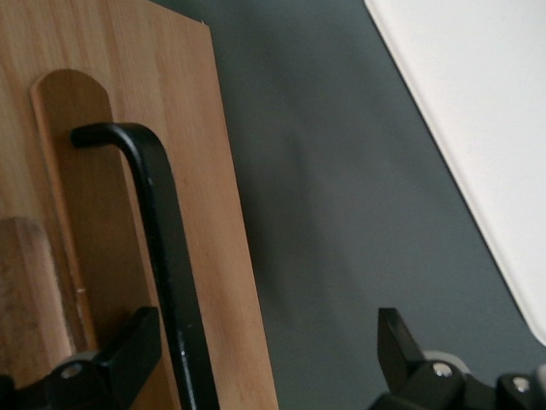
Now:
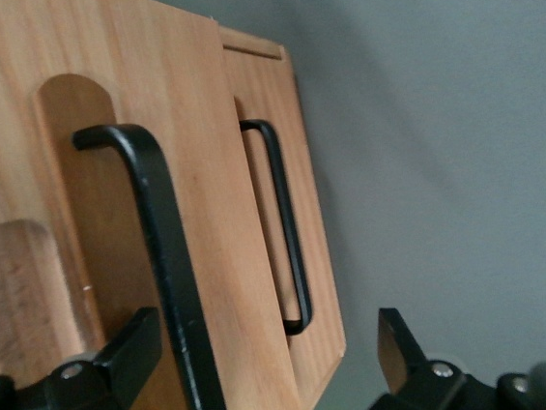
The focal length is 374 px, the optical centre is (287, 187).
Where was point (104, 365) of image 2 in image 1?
on the gripper
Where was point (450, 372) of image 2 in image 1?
on the gripper
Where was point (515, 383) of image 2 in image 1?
on the gripper
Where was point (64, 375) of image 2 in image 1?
on the gripper
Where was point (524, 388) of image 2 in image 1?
on the gripper
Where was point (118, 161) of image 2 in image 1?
on the gripper
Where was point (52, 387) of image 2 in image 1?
on the gripper
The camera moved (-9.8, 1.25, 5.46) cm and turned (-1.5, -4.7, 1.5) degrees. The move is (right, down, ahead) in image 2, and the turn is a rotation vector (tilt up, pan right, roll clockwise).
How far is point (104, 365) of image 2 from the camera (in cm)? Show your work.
Same point in image 1: it moves with the camera, so can't triangulate
Estimated depth ~ 10.7 cm
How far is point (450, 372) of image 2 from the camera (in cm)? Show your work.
Same point in image 1: it moves with the camera, so can't triangulate
Estimated depth ~ 9.3 cm
